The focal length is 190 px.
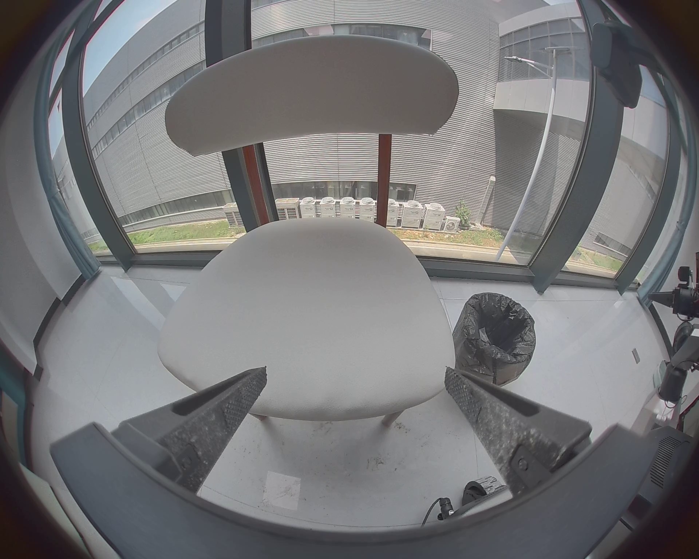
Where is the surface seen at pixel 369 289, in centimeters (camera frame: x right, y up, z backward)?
(2.8, -1.3, -25.3)

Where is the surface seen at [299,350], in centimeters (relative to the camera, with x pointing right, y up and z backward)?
(-5.4, -7.8, -19.9)

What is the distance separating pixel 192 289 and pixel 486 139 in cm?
97.2

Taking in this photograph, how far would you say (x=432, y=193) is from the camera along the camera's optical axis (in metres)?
0.69

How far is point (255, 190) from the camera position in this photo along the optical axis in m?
0.65

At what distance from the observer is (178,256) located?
95.7cm

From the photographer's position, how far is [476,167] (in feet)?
1.92

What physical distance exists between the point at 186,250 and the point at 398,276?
134.5 cm

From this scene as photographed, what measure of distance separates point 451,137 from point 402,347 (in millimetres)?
743

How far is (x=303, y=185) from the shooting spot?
2.355 feet

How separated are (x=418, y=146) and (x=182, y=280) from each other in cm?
136.1

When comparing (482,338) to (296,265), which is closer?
(296,265)

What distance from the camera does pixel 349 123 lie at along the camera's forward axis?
24.1cm

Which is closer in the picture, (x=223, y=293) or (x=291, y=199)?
(x=223, y=293)

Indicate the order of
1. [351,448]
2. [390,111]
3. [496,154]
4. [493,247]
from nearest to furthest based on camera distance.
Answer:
1. [390,111]
2. [351,448]
3. [496,154]
4. [493,247]

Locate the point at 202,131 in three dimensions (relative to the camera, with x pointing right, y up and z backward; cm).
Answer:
(-24.0, 24.3, -21.0)

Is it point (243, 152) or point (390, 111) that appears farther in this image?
point (243, 152)

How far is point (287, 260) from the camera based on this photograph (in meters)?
0.29

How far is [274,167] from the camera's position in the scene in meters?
0.67

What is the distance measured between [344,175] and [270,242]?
503mm

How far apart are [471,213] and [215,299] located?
941mm

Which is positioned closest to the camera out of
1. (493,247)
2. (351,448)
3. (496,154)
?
(351,448)

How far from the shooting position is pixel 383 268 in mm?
280
